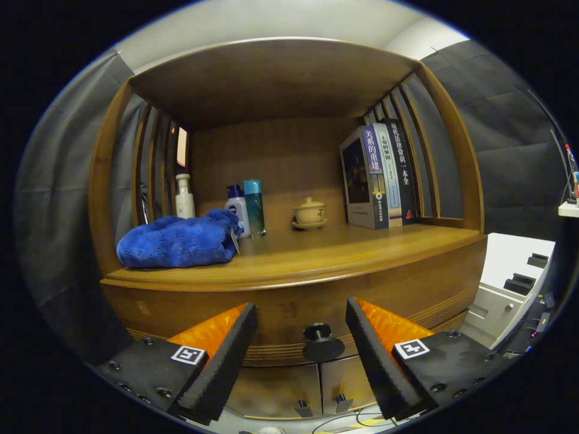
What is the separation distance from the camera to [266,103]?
0.45 metres

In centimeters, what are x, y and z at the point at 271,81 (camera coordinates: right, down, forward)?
(-4.5, -35.5, 34.4)

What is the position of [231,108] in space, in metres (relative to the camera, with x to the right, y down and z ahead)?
(-0.162, -0.346, 0.453)

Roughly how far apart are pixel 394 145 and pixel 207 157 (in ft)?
1.69

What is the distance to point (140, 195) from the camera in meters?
0.28

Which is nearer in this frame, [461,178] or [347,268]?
[347,268]

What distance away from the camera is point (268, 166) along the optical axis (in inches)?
22.19

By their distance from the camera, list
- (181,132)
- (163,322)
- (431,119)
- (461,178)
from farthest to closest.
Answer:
1. (181,132)
2. (431,119)
3. (461,178)
4. (163,322)

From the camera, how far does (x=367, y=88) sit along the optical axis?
377mm

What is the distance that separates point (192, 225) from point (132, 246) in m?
0.09

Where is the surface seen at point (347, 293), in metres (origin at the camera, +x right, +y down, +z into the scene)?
(0.056, 0.087, 0.176)

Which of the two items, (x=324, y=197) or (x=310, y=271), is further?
(x=324, y=197)

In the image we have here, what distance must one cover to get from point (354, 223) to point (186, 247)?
408 millimetres

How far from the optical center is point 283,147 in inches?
22.23

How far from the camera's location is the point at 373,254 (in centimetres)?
20.5

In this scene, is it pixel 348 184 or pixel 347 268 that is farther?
pixel 348 184

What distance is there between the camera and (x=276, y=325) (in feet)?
0.56

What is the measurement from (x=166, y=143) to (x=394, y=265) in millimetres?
517

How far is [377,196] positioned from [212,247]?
12.88 inches

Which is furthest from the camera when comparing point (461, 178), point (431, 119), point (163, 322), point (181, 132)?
point (181, 132)

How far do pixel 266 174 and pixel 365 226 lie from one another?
1.063 feet

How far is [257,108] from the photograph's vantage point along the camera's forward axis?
475 mm

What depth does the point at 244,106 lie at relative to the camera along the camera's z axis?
455mm
